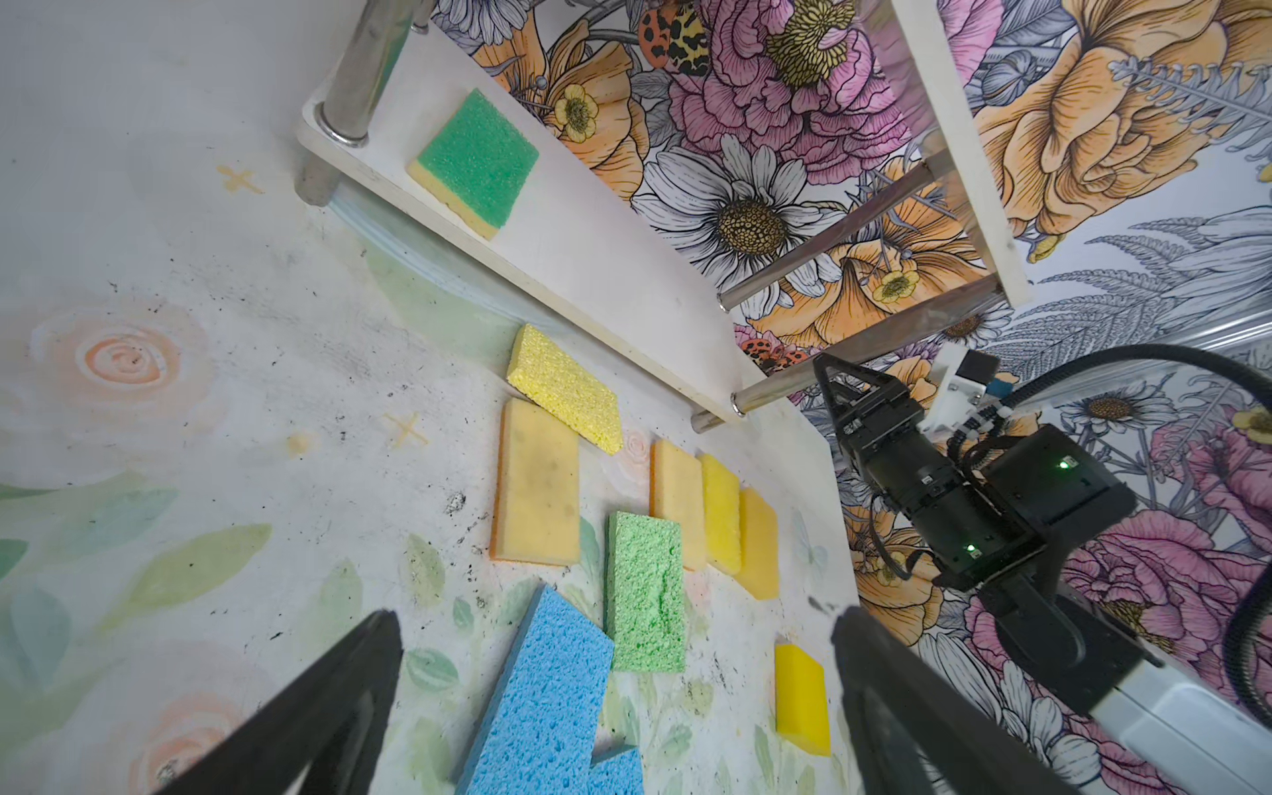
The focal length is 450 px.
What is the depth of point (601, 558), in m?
0.40
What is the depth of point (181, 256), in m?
0.26
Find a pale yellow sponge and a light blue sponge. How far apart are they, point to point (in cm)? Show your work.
Pale yellow sponge: pixel (545, 373), depth ≈ 38.3 cm
Light blue sponge: pixel (536, 733), depth ≈ 27.6 cm
Offset in the image plane ≈ 21.0 cm
Depth offset = 38.3 − 27.6 = 10.7 cm
Total distance = √(offset in the image plane² + depth offset²) = √(21.0² + 10.7²) = 23.6 cm
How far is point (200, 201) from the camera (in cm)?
27.1
